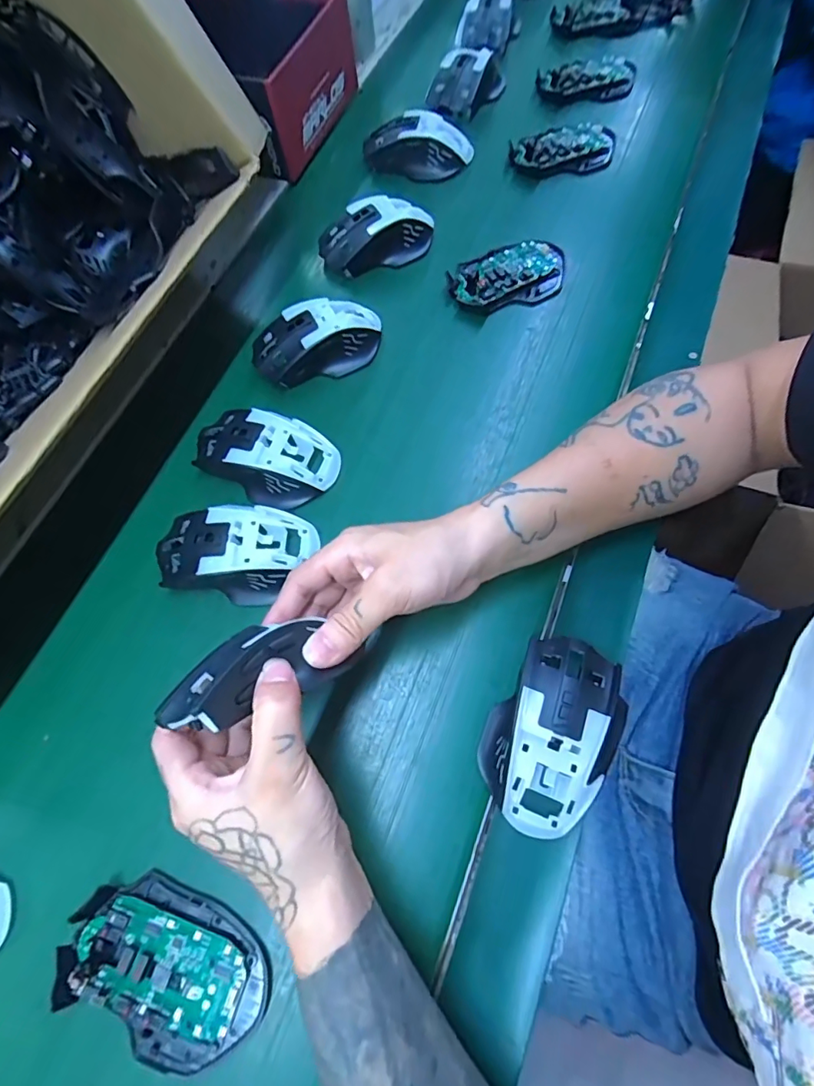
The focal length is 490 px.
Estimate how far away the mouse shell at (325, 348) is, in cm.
42.7
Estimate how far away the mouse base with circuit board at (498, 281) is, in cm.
45.9
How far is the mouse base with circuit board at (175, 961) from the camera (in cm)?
27.9
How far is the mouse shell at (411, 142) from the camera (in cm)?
51.7
